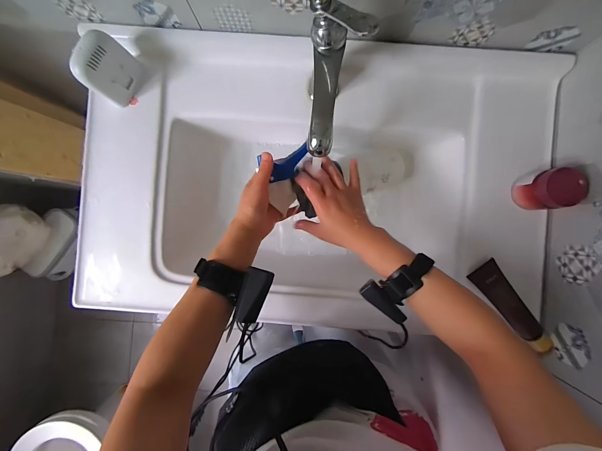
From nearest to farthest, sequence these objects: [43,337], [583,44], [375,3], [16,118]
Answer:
1. [375,3]
2. [583,44]
3. [16,118]
4. [43,337]

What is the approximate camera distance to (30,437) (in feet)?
3.03

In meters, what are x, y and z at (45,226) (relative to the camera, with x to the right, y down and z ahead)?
(-0.947, 0.003, 1.014)

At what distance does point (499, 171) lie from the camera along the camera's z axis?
1.655 ft

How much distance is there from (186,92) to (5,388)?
1.39 m

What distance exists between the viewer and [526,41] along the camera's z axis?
415 millimetres

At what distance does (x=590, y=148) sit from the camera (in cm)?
40.2

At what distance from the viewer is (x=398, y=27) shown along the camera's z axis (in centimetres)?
40.6

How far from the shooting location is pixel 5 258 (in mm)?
916

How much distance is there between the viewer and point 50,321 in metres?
1.22

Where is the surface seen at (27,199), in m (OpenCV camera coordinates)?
(-0.940, -0.091, 0.941)

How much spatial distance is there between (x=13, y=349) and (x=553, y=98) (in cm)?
181.3

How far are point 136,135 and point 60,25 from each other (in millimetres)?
197

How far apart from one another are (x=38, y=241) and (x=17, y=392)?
640 mm

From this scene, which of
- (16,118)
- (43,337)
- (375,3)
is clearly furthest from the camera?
(43,337)

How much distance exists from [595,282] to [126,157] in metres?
0.75

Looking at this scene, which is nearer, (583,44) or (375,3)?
(375,3)

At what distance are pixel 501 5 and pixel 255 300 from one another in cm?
49.8

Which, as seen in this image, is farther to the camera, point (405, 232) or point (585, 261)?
point (405, 232)

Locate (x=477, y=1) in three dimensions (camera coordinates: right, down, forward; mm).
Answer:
(229, -290, 354)

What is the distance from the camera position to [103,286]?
47.5 cm

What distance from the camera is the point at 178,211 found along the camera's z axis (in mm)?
499

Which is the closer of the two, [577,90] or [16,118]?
[577,90]
